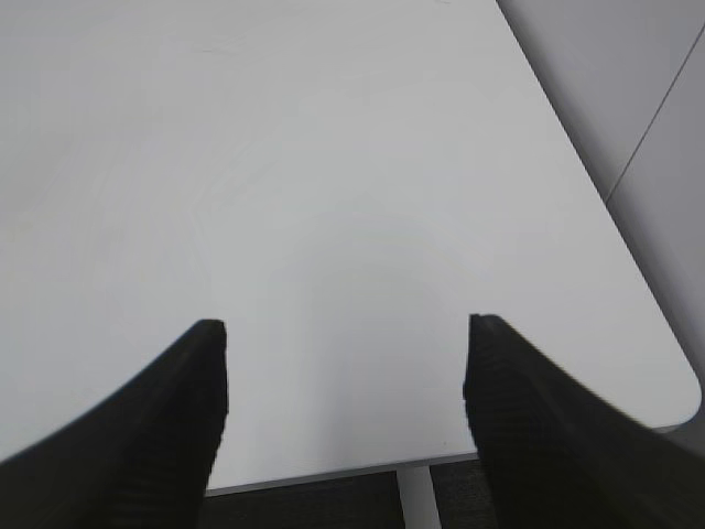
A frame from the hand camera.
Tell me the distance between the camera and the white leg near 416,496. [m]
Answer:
0.886 m
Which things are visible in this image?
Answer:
A white tabletop, a pale leg beneath it, a grey panelled surface, a dark floor and two dark gripper fingers are visible.
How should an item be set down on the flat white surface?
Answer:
Gently, and away from the edge.
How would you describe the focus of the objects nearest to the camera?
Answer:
The dark shapes nearest to the camera are blurred and out of focus.
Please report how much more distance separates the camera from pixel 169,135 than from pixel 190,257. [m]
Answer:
0.076 m
